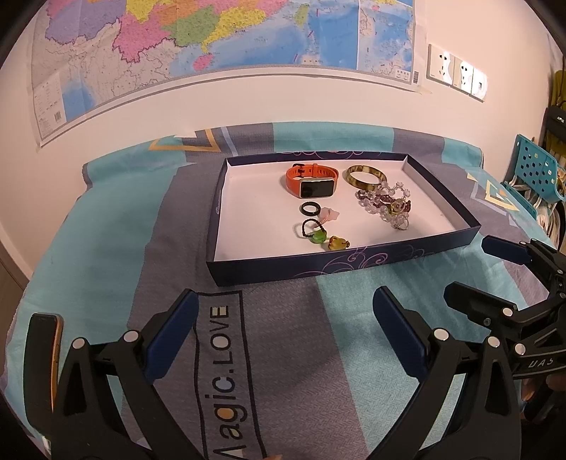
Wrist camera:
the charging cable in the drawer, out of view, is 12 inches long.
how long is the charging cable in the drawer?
12 inches
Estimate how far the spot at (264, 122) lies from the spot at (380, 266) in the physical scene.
about 32.3 centimeters
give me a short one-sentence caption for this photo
a tray of bracelets and small trinkets sits on a striped cloth in front of black gripper jaws.
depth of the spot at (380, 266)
about 18.9 centimeters
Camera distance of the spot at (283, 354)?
about 13.4 centimeters
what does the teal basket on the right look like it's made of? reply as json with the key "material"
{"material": "plastic"}
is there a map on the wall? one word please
yes
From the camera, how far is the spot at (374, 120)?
about 38.8 centimeters
